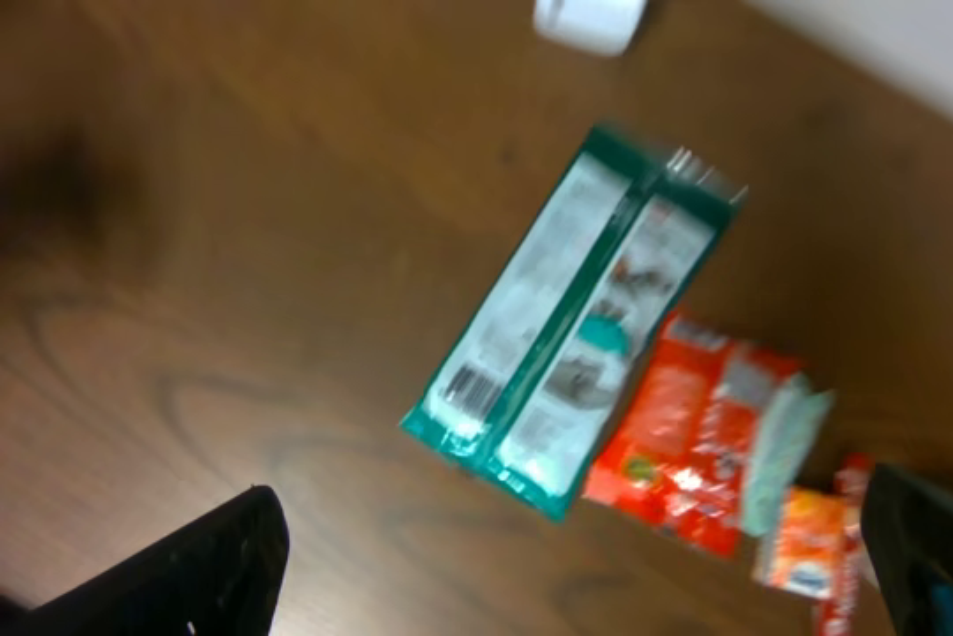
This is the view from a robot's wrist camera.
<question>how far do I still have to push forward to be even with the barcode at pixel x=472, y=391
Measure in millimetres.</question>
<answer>Roughly 298 mm.</answer>
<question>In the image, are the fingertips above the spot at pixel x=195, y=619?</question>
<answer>Yes.</answer>
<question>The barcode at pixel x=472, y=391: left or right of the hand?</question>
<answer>Left.</answer>
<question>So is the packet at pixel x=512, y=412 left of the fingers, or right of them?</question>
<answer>Left.</answer>
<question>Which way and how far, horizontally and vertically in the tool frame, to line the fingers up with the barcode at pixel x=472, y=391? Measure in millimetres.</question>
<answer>Left: 68 mm, then down: 160 mm.</answer>
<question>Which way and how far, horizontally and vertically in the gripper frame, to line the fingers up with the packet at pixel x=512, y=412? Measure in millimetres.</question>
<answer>Left: 37 mm, then down: 174 mm.</answer>
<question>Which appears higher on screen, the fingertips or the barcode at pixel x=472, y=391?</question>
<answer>The barcode at pixel x=472, y=391.</answer>
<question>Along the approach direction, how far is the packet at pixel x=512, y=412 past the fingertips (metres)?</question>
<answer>Roughly 0.290 m.</answer>
